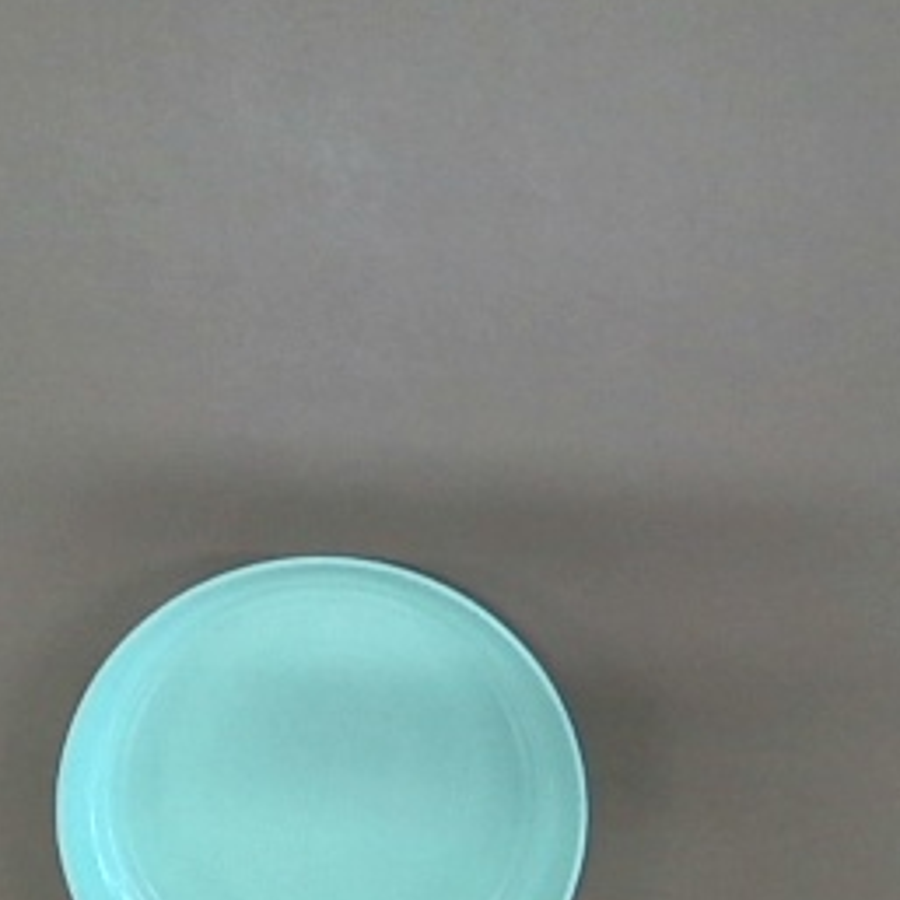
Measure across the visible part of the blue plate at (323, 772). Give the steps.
True size: about 19.7 cm
Edges: (57, 810), (586, 810)
Size in the image = 586 - 57 = 529 px
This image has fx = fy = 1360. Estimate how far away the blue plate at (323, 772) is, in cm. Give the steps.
Distance from the camera = focal length * true size / size in the image = 1360 * 19.7 / 529 = 50.6 cm
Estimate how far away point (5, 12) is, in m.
0.497
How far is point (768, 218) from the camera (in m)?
0.506
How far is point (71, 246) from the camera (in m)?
0.507
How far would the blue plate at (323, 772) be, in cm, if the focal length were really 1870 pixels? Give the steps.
Distance from the camera = focal length * true size / size in the image = 1870 * 19.7 / 529 = 69.6 cm
